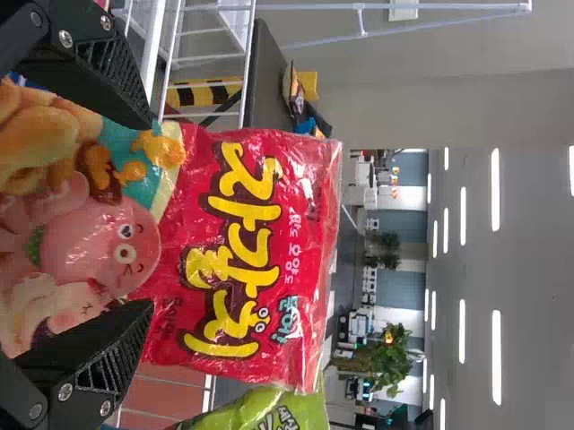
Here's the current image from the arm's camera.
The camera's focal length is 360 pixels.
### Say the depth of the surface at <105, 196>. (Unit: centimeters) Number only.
17.3

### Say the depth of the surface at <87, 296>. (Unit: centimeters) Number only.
17.4

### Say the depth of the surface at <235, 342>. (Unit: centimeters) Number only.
19.9

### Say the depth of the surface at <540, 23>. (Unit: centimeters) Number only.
133.0

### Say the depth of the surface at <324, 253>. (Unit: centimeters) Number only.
24.0

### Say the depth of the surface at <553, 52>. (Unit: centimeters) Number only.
133.9

